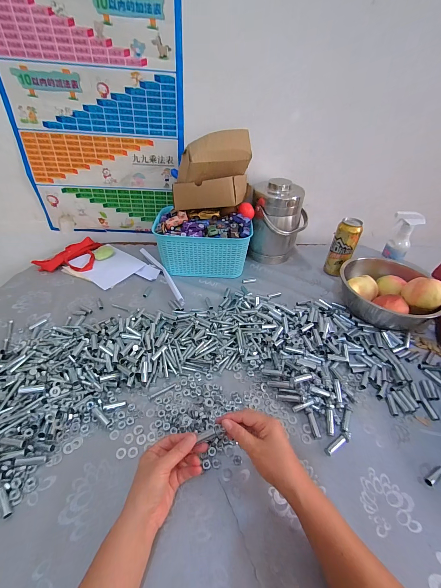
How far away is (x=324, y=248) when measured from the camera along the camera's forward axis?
3.157 feet

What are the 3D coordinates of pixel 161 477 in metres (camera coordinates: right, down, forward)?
(-0.077, 0.239, 0.337)

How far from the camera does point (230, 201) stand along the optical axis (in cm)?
69.4

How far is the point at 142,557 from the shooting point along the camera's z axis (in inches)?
11.78

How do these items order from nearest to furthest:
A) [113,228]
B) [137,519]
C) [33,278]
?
1. [137,519]
2. [33,278]
3. [113,228]

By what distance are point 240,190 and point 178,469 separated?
657 mm

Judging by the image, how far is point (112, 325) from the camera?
595 millimetres

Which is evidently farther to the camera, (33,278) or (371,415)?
(33,278)

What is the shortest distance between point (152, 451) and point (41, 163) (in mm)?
846

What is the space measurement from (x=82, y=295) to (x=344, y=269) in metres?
0.70

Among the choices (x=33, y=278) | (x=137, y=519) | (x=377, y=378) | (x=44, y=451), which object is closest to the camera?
(x=137, y=519)

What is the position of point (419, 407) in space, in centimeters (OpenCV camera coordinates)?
(37.3, 21.3, 49.9)

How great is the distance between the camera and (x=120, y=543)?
295 mm

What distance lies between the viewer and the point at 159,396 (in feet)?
1.61

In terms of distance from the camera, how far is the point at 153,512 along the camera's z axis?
1.054 feet

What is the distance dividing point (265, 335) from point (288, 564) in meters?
0.36

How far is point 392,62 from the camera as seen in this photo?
721 mm

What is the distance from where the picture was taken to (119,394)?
19.27 inches

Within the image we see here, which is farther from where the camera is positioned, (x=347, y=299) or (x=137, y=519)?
(x=347, y=299)

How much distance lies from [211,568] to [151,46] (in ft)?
3.25

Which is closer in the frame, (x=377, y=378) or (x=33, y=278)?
(x=377, y=378)

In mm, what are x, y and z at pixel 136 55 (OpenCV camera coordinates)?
(-204, -578, 627)

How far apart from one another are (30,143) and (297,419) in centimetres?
98.2
